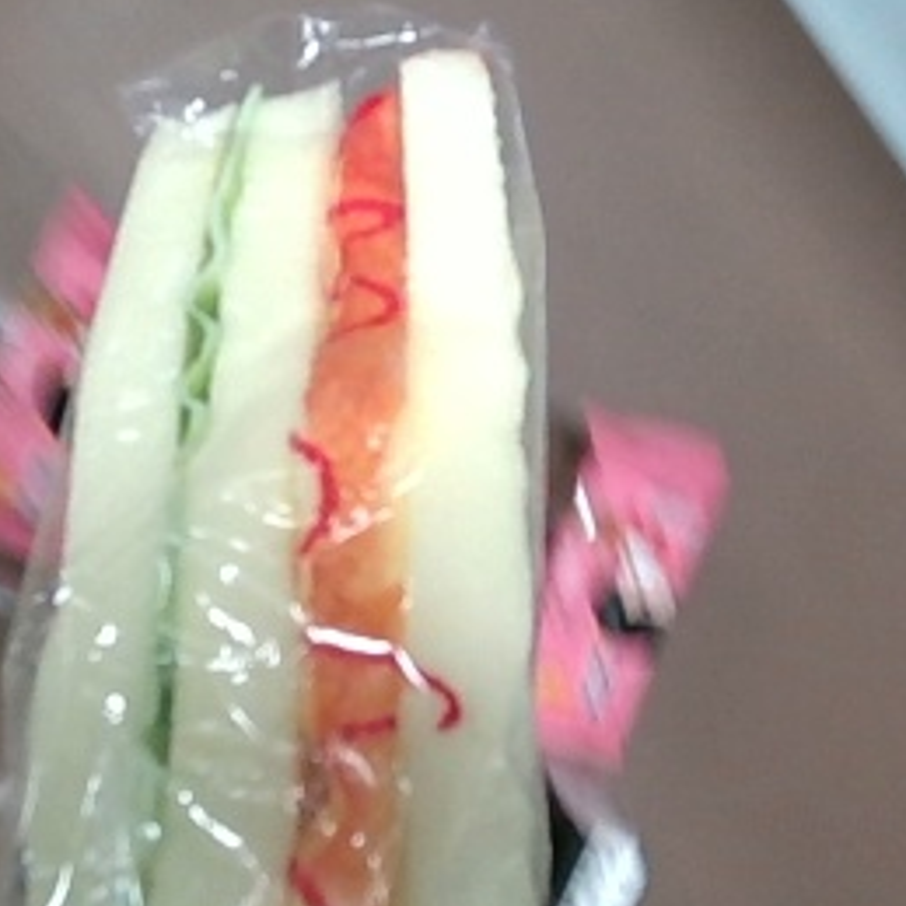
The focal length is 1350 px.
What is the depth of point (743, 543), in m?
0.58
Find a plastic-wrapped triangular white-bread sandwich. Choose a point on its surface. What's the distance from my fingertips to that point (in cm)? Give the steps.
Where the fingertips would meet: pixel (312, 905), depth ~ 15.5 cm
Plastic-wrapped triangular white-bread sandwich: pixel (285, 806), depth ~ 12.2 cm
Forward = object depth - fingertip depth = 12.2 - 15.5 = -3.3 cm
Right of the fingertips ~ 0.0 cm
Down from the fingertips ~ -2.0 cm
Straight-line distance = sqrt(forward**2 + right**2 + down**2) = sqrt((-3.3)**2 + 0.0**2 + (-2.0)**2) = 3.9 cm
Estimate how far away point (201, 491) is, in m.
0.14
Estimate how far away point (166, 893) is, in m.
0.12
